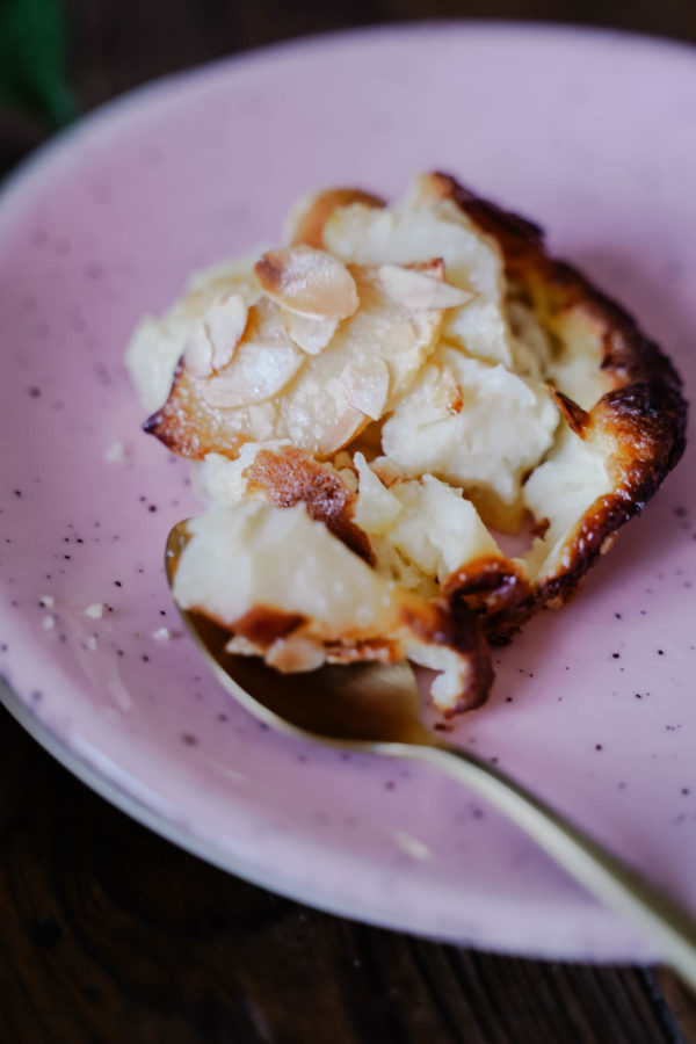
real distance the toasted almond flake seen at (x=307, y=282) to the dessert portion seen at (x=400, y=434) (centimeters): 2.4
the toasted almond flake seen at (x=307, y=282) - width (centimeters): 0.9
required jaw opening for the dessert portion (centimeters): 7.0
